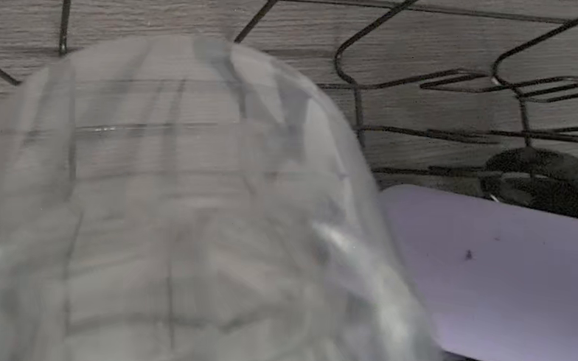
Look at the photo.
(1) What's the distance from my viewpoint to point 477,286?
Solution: I'd say 10.4 in.
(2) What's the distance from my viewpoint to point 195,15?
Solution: I'd say 12.3 in.
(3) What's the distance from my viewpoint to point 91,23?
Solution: I'd say 10.8 in.
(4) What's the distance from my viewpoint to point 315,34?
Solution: I'd say 14.1 in.
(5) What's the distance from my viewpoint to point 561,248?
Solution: I'd say 9.5 in.
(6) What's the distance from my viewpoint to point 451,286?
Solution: I'd say 10.8 in.
